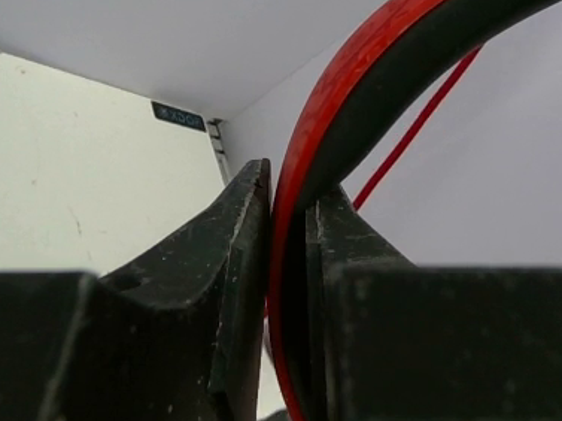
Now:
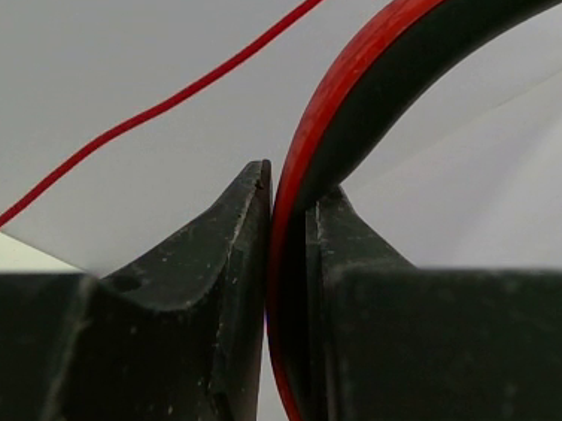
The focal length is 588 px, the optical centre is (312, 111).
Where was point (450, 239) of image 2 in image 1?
[556, 15]
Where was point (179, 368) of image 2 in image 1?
on the gripper
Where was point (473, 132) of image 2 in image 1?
out of view
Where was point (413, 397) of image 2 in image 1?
on the gripper
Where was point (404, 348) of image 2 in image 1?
on the gripper
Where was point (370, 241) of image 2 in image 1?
on the gripper
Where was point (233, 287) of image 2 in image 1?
on the gripper
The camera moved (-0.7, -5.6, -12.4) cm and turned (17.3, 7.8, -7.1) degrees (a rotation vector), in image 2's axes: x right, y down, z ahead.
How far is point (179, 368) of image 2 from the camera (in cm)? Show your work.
Same point in image 1: it moves with the camera, so can't triangulate
Depth ≈ 5.5 cm
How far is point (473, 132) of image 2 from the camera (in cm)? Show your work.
Same point in image 1: out of view, so can't triangulate
Depth ≈ 99.7 cm
